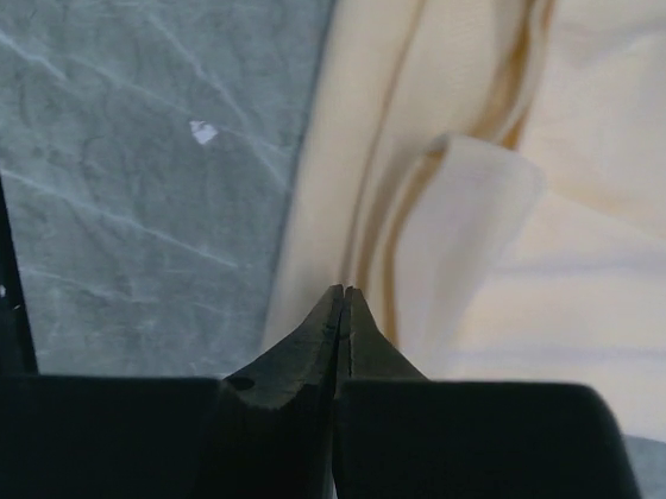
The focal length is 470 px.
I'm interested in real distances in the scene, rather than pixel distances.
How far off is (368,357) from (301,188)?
0.111 metres

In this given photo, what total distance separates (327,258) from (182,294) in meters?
0.065

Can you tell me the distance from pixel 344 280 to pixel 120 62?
120 millimetres

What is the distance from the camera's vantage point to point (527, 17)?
0.161m

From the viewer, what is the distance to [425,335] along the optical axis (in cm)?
21.6

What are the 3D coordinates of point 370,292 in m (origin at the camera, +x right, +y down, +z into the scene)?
(0.017, 0.019, 0.208)

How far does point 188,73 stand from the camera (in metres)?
0.167

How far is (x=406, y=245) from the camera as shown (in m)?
0.197

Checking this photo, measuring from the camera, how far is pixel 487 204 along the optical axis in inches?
7.30

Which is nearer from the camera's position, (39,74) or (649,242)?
(39,74)

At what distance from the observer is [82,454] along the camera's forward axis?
0.105 feet

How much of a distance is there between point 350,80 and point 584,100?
0.094 m

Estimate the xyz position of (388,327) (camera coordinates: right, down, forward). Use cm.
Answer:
(2.6, 3.6, 21.5)

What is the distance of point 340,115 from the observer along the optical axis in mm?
176

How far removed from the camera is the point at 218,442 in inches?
1.41

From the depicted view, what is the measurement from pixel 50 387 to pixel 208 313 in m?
0.181

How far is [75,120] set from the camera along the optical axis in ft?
0.561

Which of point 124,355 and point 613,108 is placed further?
point 124,355

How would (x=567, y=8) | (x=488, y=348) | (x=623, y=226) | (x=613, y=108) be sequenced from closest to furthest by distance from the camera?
(x=567, y=8), (x=613, y=108), (x=623, y=226), (x=488, y=348)

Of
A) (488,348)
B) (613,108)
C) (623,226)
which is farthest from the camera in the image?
(488,348)

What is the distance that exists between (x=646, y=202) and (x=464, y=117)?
97mm

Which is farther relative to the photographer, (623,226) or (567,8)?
(623,226)

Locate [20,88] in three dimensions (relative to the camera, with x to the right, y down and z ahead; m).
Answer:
(-0.108, -0.056, 0.165)
